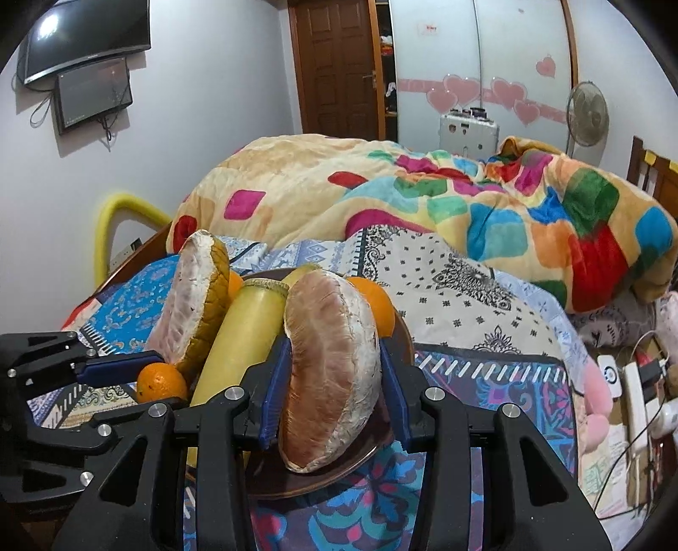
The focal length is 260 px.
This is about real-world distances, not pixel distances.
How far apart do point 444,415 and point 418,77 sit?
79.00 inches

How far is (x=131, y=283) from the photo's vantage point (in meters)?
0.293

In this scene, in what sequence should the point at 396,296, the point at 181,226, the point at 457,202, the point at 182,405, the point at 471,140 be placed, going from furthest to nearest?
the point at 471,140
the point at 181,226
the point at 457,202
the point at 396,296
the point at 182,405

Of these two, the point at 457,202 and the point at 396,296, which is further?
the point at 457,202

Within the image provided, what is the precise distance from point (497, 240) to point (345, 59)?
7.922 feet

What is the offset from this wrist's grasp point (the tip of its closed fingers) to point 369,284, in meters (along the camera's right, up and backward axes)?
(0.022, 0.034, -0.028)

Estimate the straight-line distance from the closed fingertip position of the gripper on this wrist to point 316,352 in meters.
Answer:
0.023

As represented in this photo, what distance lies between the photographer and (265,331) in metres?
0.126

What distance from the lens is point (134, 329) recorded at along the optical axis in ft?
0.723

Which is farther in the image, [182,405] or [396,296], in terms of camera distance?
[396,296]

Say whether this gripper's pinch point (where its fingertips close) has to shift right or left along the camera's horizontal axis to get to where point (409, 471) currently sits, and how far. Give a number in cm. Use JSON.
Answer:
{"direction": "right", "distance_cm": 4.2}

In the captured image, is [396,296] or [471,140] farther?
[471,140]

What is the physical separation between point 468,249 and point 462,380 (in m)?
0.291

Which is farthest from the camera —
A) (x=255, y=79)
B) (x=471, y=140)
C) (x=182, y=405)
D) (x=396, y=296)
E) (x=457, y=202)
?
(x=255, y=79)

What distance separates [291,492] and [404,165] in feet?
2.709

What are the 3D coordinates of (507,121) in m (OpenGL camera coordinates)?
(1.218, 1.106, -1.251)

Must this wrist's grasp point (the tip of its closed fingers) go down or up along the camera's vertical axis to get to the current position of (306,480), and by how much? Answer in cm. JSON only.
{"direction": "down", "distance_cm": 5.8}

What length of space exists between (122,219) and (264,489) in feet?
4.417

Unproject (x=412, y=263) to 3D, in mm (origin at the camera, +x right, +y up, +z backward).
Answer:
(101, 22, -314)

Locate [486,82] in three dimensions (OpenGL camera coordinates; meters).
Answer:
(1.051, 1.343, -1.154)

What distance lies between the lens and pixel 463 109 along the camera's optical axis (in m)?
1.224

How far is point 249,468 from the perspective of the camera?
0.106 metres

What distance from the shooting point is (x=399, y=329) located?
0.556 feet

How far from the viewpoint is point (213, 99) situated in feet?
4.280

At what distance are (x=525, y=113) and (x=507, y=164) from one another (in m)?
1.110

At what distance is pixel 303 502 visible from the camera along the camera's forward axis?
10.1cm

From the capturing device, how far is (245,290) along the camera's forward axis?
140 millimetres
